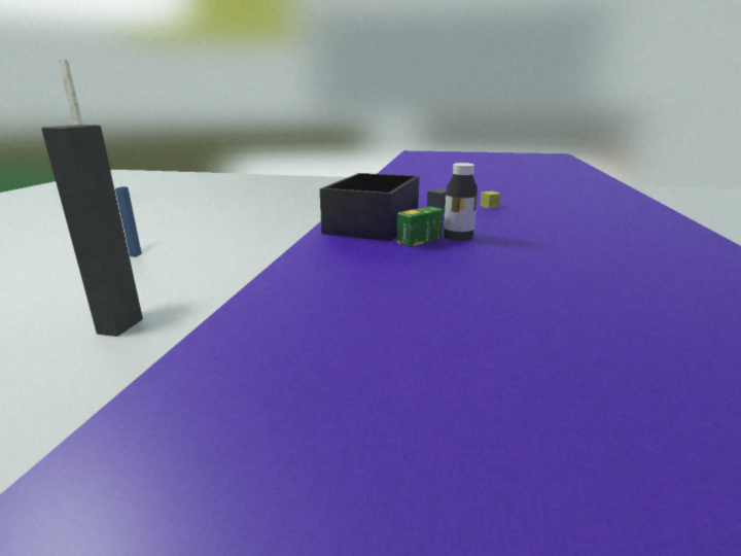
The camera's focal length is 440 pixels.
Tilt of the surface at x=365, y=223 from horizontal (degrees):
90 degrees
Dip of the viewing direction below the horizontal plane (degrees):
22 degrees
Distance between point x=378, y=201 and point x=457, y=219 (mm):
123 mm
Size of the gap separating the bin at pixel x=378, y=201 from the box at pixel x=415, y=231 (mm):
12 mm
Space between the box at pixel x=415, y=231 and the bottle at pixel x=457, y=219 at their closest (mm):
6 mm
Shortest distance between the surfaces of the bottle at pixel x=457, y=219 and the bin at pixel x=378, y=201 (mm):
70 mm
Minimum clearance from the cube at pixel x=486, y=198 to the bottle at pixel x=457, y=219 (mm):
191 mm
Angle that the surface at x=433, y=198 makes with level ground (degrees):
89 degrees
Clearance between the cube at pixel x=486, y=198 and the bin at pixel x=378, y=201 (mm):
157 mm
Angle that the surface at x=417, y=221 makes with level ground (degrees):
89 degrees
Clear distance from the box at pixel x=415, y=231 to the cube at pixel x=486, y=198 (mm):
229 mm
